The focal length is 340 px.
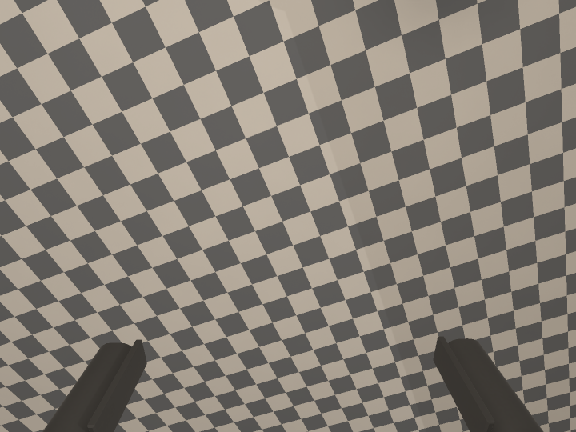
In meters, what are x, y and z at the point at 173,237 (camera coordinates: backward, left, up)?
(-0.269, 0.092, -0.017)

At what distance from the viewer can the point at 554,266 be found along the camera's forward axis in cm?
28.9

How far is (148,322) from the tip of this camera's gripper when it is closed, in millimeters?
236

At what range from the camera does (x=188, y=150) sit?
9.41 inches

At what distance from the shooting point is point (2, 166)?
24.1 centimetres

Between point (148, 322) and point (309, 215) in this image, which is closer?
point (309, 215)

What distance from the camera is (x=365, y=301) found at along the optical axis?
301 mm

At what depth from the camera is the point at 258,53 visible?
213 millimetres

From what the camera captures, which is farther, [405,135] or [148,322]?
[148,322]

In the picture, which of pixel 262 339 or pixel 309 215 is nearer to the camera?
pixel 309 215

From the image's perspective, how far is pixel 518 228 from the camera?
27.2 cm

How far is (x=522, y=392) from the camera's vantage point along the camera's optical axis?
0.359 metres

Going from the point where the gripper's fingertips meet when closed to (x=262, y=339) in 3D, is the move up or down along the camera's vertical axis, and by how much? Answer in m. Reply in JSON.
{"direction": "down", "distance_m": 0.071}

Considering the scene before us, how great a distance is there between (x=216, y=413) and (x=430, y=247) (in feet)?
0.927

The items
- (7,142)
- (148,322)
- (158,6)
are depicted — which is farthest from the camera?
(148,322)

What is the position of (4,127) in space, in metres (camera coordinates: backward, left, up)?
(-0.230, 0.193, 0.060)

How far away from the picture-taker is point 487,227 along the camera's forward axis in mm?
271

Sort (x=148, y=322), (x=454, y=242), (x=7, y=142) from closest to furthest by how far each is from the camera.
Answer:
(x=7, y=142)
(x=454, y=242)
(x=148, y=322)

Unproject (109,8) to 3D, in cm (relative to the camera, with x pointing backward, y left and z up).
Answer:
(-20.1, 10.7, 12.4)

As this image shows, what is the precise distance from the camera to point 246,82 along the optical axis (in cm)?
22.1

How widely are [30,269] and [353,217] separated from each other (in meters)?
0.268

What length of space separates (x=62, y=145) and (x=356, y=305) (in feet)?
0.864

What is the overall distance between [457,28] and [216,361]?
0.335m

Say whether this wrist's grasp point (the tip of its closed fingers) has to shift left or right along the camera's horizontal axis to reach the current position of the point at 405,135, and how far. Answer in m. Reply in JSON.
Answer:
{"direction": "right", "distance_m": 0.082}

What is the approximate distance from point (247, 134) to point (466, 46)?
0.152 metres

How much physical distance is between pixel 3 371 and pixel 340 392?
1.102 feet

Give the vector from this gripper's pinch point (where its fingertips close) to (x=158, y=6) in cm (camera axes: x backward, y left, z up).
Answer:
(-8.5, 7.8, 17.1)
